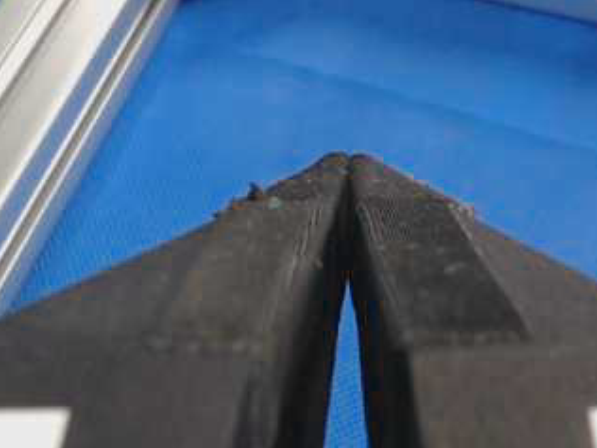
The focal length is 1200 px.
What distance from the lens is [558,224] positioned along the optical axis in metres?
0.273

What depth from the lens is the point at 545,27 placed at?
31.1 centimetres

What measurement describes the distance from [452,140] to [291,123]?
0.128 feet

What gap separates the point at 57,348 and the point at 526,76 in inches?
9.48

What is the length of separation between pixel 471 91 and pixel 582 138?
0.030 metres

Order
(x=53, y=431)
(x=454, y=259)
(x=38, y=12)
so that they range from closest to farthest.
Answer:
(x=53, y=431) < (x=454, y=259) < (x=38, y=12)

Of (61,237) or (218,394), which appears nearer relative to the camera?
(218,394)

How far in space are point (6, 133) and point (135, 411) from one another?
0.200 metres

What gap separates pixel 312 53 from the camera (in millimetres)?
305

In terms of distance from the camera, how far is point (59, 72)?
10.61 inches

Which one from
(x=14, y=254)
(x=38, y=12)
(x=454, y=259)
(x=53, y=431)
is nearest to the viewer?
(x=53, y=431)

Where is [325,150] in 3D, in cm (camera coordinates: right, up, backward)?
(0.6, 1.7, -28.4)

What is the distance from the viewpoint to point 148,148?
286mm

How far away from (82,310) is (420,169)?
0.204 metres

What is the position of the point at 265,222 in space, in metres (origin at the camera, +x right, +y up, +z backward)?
(-0.003, 0.000, -0.109)

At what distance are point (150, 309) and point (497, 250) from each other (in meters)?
0.031

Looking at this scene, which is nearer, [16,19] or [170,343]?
[170,343]

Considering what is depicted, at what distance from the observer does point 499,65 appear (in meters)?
0.303

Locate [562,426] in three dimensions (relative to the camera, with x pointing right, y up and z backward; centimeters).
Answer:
(1.5, -1.1, -6.8)

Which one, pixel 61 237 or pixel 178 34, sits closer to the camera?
pixel 61 237

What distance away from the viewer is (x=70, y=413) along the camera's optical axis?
0.230 feet

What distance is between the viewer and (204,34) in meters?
0.309

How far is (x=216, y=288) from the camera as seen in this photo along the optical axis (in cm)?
8.8
